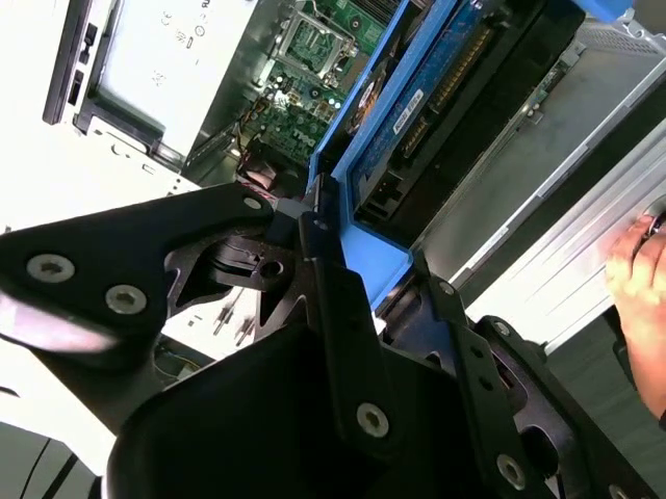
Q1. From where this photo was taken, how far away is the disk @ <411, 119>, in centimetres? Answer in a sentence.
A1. Relative to the camera, the disk @ <411, 119> sits at a depth of 13.0 centimetres.

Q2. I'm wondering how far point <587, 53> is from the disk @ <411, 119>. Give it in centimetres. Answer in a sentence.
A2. In the real scene, the disk @ <411, 119> and point <587, 53> are separated by 36.1 centimetres, point to point.

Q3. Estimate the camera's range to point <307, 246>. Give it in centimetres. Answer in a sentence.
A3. Point <307, 246> sits 10.7 centimetres from the camera.

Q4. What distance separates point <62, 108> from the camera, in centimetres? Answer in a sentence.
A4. From the lens, point <62, 108> is about 29.7 centimetres away.

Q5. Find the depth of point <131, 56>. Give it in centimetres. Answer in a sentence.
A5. The distance between the lens and point <131, 56> is 28.4 centimetres.

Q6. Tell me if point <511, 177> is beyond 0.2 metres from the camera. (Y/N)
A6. Y

